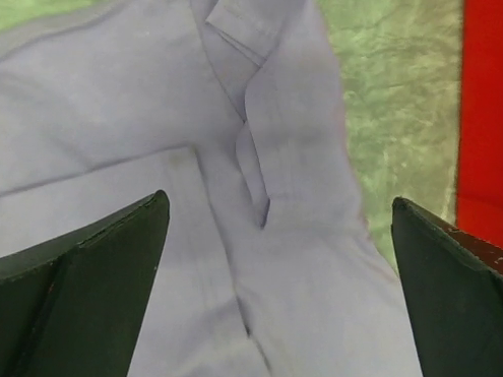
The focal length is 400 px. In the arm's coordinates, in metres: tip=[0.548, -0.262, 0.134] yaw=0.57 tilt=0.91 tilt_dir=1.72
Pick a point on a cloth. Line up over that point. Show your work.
Cloth: at (192, 87)
Where the gripper would land: (202, 171)
Offset right in the picture: about -0.006 m
Offset up in the picture: about 0.052 m
Picture right, in the arm's axes = (cos(yaw), sin(yaw)) = (cos(0.57), sin(0.57)) = (0.842, 0.540)
Picture up, in the arm's axes = (-sin(yaw), cos(yaw)) = (-0.540, 0.842)
Move = offset right * picture right + offset up * picture up = -0.006 * (0.842, 0.540) + 0.052 * (-0.540, 0.842) = (-0.033, 0.041) m
New position = tip + move = (0.548, -0.262) + (-0.033, 0.041) = (0.515, -0.221) m
Distance to move = sqrt((-0.033)^2 + 0.041^2) = 0.053 m
Lined up to begin with (within 0.02 m)? 0.053 >= 0.02, so no
